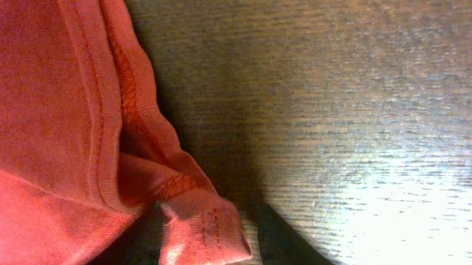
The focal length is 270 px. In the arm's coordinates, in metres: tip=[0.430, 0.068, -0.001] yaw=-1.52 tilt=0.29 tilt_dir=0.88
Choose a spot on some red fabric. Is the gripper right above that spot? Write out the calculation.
Red fabric: pixel (68, 155)
Going straight down, the gripper lands at: (209, 214)
Offset right in the image ~ -0.056 m
Offset up in the image ~ 0.018 m
Image right, in the arm's axes = (cos(yaw), sin(yaw)) = (cos(-1.52), sin(-1.52)) = (0.051, -0.999)
Image up, in the arm's axes = (-sin(yaw), cos(yaw)) = (0.999, 0.051)
Move = offset right * image right + offset up * image up = -0.056 * (0.051, -0.999) + 0.018 * (0.999, 0.051) = (0.015, 0.057) m
New position = tip + move = (0.430, 0.068) + (0.015, 0.057) = (0.445, 0.125) m
Length of the move = sqrt(0.015**2 + 0.057**2) = 0.059 m
Lined up (within 0.02 m)? 0.059 >= 0.02, so no
